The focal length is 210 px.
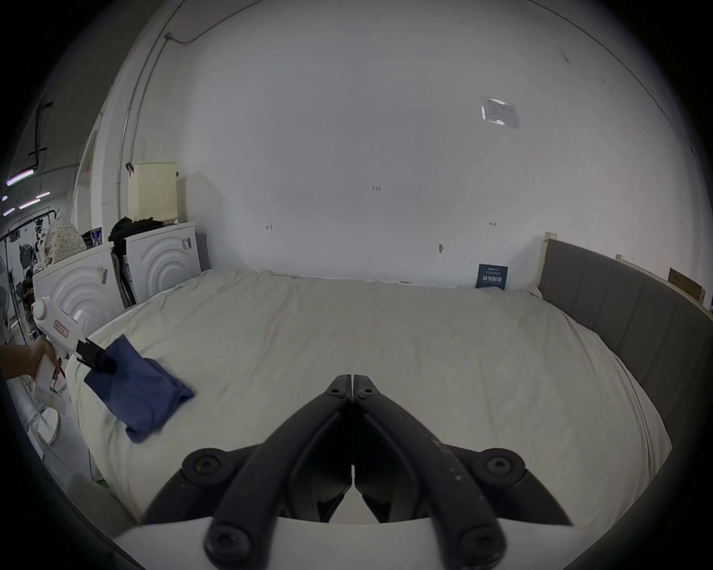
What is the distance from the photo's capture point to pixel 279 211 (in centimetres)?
112.3

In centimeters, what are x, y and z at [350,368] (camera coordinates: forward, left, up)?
(44.8, 1.5, -18.5)

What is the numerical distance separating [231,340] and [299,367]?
23.6cm

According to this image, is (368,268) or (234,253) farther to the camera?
(234,253)

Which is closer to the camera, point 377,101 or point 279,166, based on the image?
point 377,101

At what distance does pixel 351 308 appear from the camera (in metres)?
0.730

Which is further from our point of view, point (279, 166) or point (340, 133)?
point (279, 166)

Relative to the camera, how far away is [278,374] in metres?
0.417

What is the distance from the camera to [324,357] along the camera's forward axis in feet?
1.580

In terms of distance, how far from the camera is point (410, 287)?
968mm

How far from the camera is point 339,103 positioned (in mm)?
844

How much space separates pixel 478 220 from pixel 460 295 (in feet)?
1.336

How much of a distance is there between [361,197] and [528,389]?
3.360ft

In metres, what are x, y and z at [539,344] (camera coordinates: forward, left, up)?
(0.457, -0.545, -0.177)

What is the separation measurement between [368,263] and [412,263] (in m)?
0.227

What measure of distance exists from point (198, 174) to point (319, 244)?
1162mm

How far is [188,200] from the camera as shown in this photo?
1.243 metres

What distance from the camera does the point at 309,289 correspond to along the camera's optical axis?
2.969 ft

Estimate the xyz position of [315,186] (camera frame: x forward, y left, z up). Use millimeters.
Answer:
(1034, 222, 529)

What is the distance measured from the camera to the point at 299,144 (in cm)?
96.7

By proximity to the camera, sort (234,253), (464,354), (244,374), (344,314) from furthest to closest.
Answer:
(234,253)
(344,314)
(464,354)
(244,374)

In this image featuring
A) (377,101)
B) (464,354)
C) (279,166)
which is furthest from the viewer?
(279,166)

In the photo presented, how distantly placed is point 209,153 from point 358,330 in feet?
5.259
